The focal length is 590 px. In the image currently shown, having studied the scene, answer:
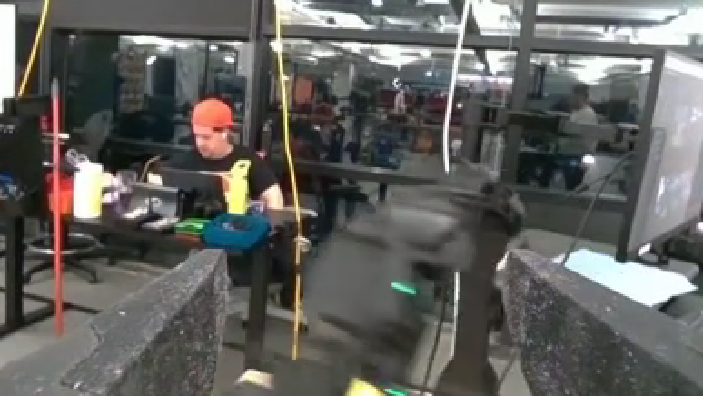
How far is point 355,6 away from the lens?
3.452 m

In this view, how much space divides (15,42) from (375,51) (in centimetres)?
211.8

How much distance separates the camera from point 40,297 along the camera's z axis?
320.5cm

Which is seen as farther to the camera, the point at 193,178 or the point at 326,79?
the point at 326,79

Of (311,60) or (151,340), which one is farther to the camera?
(311,60)

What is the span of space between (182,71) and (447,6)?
1616 millimetres

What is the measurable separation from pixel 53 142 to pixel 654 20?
310.5 centimetres

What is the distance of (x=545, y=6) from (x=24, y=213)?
2.871m

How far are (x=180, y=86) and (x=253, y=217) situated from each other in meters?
1.457

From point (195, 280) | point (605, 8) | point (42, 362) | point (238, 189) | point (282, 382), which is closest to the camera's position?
point (42, 362)

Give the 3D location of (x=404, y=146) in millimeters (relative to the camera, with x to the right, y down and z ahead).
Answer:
(310, -316, 3591)

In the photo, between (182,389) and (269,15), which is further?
(269,15)

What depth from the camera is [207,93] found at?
11.372 ft

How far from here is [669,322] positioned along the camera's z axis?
7.8 cm

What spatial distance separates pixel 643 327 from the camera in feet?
0.254

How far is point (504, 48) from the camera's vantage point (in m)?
3.362

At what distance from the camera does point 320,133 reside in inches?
142.51

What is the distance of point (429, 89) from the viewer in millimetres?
3519

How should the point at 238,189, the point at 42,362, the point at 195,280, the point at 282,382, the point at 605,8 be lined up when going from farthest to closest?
the point at 605,8 > the point at 238,189 > the point at 282,382 > the point at 195,280 > the point at 42,362

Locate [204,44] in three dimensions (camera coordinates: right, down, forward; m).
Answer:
(-0.885, -0.919, 3.427)

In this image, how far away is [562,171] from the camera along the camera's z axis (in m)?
3.368

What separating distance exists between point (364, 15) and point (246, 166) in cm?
139.1

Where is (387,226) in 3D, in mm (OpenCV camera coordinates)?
(25, 20, 435)
